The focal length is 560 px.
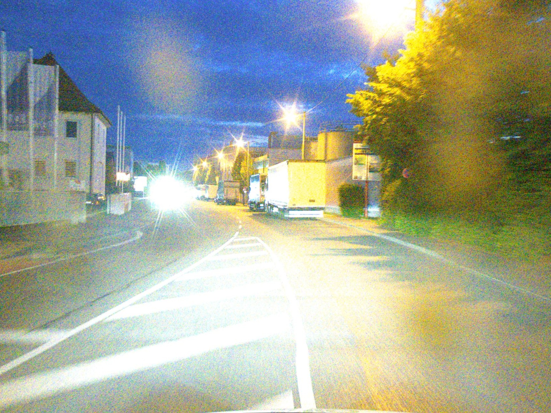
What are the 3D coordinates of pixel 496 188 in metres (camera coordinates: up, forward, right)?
(0.53, 17.25, 6.89)

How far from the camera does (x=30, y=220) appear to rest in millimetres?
21433

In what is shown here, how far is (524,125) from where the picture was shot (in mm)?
13780

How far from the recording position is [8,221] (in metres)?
19.6

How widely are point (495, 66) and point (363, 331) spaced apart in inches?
333

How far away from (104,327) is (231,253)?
29.6 ft

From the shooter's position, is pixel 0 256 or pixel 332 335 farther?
pixel 0 256

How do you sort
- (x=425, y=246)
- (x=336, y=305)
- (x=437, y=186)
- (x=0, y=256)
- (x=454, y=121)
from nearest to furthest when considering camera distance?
(x=336, y=305), (x=0, y=256), (x=454, y=121), (x=425, y=246), (x=437, y=186)

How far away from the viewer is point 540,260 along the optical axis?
12976mm

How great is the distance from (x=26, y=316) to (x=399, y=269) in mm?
8005

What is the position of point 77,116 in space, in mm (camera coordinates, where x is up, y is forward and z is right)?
(6609, 43247, -15294)

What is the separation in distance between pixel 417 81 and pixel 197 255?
25.9 ft

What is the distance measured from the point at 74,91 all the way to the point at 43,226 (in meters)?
24.4

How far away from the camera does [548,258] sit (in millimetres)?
12958

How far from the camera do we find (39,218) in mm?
22266

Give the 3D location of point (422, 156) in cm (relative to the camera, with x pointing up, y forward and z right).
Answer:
(173, 2027, 538)

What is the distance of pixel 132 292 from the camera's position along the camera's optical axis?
29.9ft

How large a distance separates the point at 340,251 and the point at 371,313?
9.20 m

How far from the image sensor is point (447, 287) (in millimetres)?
9945

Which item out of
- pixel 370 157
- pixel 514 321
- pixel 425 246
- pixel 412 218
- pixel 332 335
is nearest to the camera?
pixel 332 335

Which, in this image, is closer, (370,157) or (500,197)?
(500,197)

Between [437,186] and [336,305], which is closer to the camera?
[336,305]

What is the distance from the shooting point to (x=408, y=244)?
18846mm
